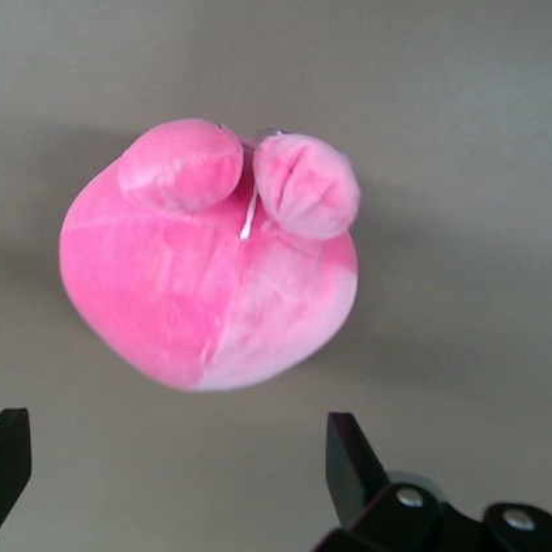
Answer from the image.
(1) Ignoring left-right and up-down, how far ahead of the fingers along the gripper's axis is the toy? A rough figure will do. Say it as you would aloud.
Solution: nine centimetres
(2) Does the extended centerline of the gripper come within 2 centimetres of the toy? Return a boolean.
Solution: false
